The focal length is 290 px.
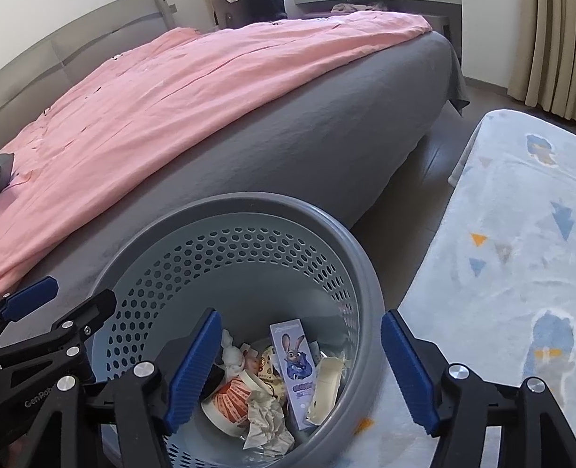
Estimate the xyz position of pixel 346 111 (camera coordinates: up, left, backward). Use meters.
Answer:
(0.205, -0.095, -0.443)

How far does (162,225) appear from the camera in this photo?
0.912ft

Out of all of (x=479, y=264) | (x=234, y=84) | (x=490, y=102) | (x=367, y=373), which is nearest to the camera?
(x=367, y=373)

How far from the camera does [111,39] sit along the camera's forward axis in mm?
1422

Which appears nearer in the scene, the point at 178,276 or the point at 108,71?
the point at 178,276

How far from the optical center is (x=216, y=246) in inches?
12.40

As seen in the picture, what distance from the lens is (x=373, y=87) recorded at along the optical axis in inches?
19.06

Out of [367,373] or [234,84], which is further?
[234,84]

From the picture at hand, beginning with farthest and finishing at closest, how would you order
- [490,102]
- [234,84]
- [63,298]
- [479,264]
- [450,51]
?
[490,102] > [450,51] > [234,84] > [63,298] > [479,264]

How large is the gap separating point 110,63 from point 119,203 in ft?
5.886

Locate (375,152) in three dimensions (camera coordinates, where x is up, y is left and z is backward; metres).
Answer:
(0.166, -0.175, -0.544)

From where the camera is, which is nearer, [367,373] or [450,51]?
[367,373]

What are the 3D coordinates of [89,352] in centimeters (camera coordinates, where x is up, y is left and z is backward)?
(-10.5, 18.1, -19.7)

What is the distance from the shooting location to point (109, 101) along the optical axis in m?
0.543

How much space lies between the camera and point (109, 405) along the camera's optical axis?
0.061 metres

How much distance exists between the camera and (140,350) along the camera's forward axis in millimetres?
268

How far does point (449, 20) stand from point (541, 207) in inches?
80.28

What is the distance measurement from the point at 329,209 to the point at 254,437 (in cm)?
36.4

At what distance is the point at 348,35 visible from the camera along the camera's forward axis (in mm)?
526

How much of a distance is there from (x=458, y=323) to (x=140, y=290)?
30.1 cm

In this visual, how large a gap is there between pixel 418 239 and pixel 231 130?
64.4 centimetres

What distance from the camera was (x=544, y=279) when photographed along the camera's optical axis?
0.163 meters

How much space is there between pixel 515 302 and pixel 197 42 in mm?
1429
